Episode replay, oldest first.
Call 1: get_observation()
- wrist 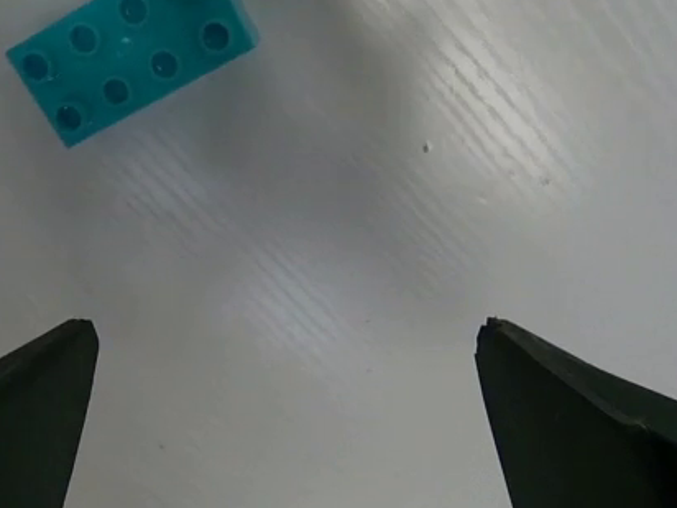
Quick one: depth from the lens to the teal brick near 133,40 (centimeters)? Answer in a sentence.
In camera coordinates, the teal brick near 133,40 has a depth of 16.8 centimetres.
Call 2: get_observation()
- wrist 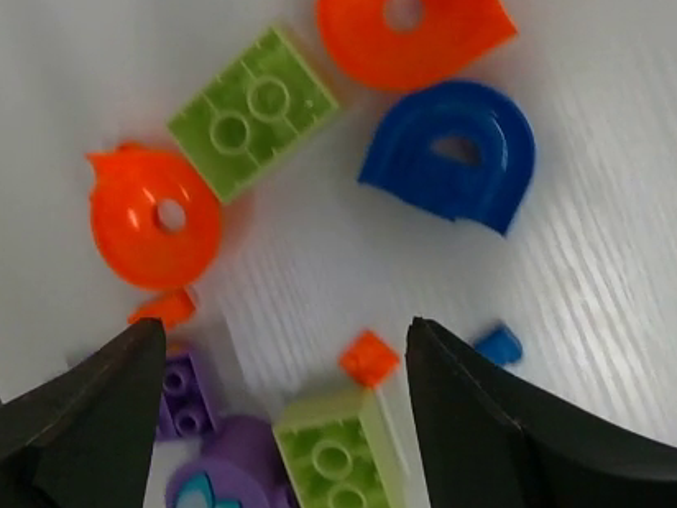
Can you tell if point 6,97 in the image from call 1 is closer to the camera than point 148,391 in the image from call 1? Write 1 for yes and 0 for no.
1
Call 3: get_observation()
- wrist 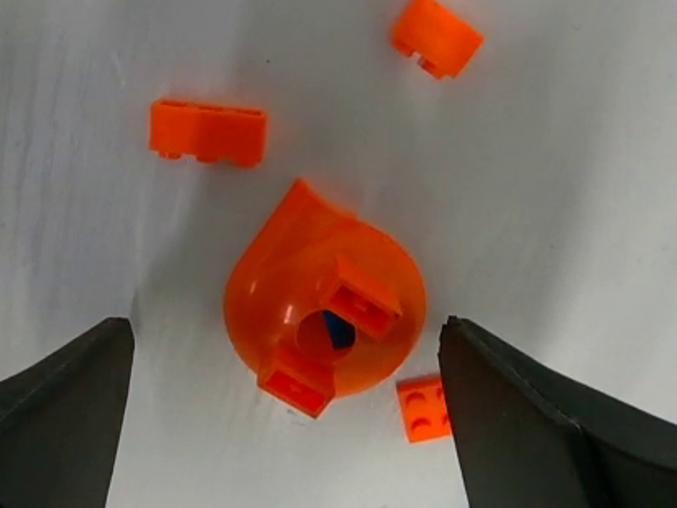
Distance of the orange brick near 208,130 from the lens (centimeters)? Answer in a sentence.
The orange brick near 208,130 appears at a camera distance of 13.2 centimetres.
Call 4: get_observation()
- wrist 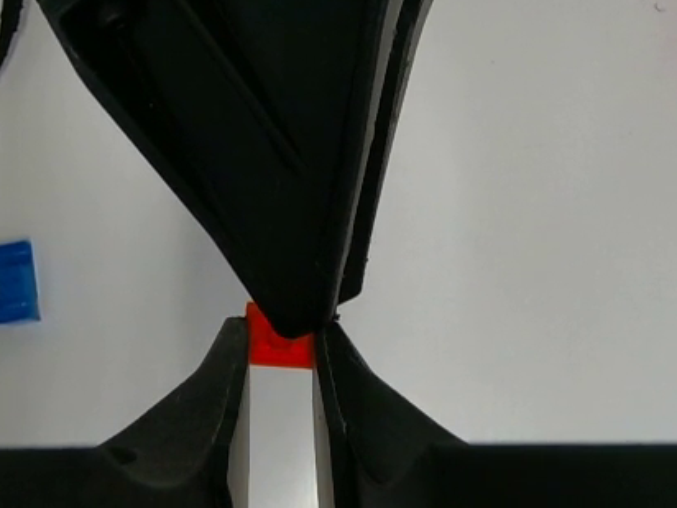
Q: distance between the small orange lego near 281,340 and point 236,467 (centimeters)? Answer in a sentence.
Measured in 3D, the distance from the small orange lego near 281,340 to point 236,467 is 6.0 centimetres.
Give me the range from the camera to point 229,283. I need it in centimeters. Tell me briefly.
Point 229,283 has a depth from the camera of 37.7 centimetres.
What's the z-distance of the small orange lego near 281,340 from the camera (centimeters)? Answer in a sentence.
Seen from the camera, the small orange lego near 281,340 lies at a depth of 14.3 centimetres.
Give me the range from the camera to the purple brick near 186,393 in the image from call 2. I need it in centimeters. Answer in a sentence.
The picture puts the purple brick near 186,393 in the image from call 2 at a depth of 22.4 centimetres.
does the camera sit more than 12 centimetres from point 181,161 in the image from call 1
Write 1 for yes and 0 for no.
1
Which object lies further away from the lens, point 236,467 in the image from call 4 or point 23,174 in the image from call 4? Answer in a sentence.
Of the pair point 236,467 in the image from call 4 and point 23,174 in the image from call 4, the one farther out is point 23,174 in the image from call 4.
